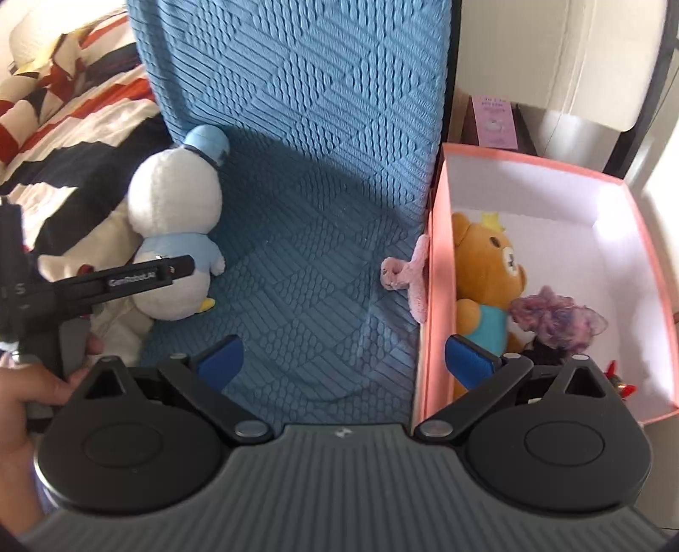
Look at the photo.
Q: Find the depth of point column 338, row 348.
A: Its depth is about 13.7 inches.
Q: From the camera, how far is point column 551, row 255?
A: Estimated at 15.0 inches.
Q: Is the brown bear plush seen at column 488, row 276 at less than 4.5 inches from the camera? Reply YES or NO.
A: NO
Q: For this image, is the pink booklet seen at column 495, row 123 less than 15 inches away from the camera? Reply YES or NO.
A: NO
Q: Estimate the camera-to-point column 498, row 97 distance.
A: Approximately 12.0 inches.
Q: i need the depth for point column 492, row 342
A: I'd say 10.3 inches.
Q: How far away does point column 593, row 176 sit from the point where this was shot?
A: Depth: 12.7 inches.
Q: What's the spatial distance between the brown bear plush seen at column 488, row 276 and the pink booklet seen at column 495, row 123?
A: Best guess: 34.3 inches.
